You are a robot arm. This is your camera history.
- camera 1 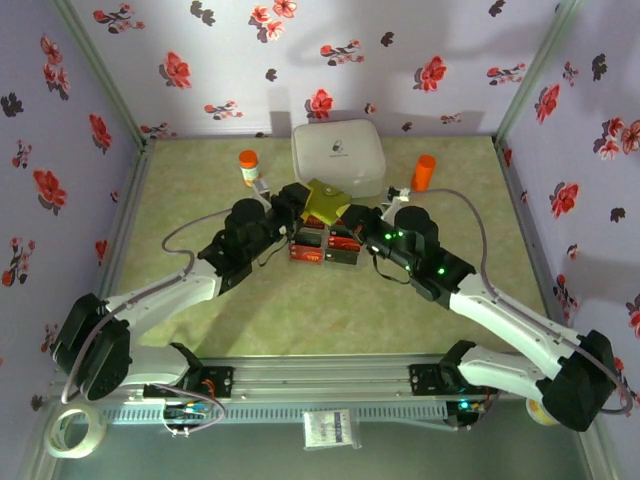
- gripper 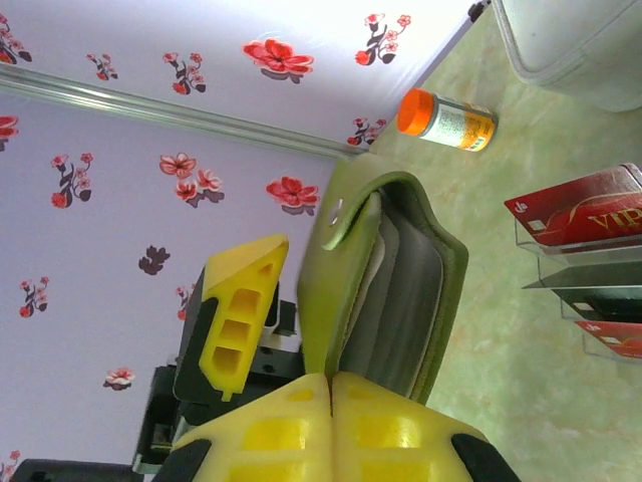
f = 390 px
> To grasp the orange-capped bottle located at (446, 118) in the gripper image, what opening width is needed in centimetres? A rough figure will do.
5 centimeters.
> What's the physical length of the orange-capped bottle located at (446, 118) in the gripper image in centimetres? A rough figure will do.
12 centimeters.
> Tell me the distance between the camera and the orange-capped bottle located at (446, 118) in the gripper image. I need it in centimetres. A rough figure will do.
45 centimeters.
